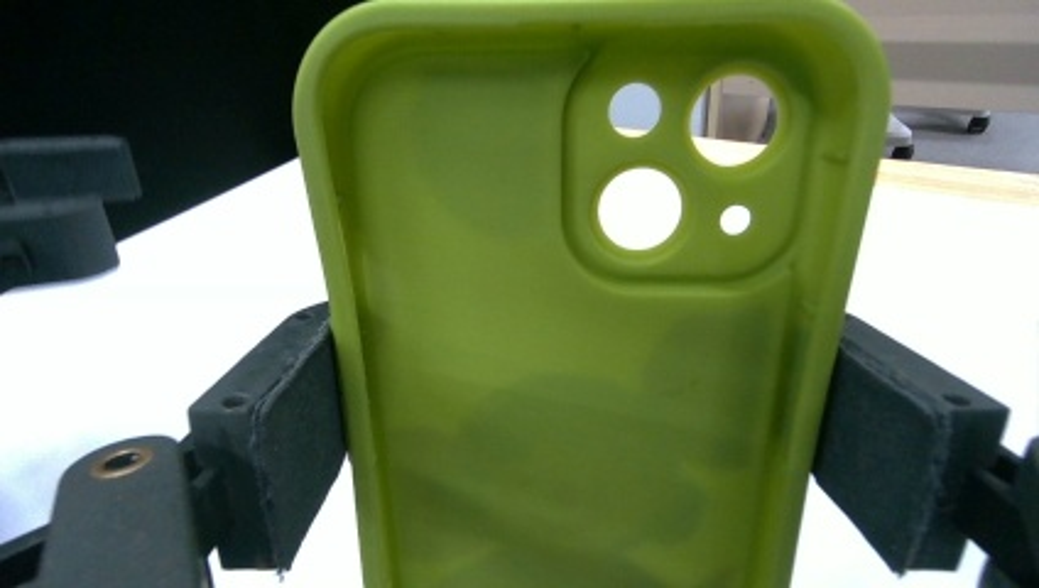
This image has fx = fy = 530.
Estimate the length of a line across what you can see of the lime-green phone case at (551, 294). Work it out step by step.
True span ~ 7.2 cm
Edges: (329, 294), (846, 294)
Apparent span = 846 - 329 = 517 px
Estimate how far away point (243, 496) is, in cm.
6.4
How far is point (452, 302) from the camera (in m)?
0.081
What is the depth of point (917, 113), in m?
1.830
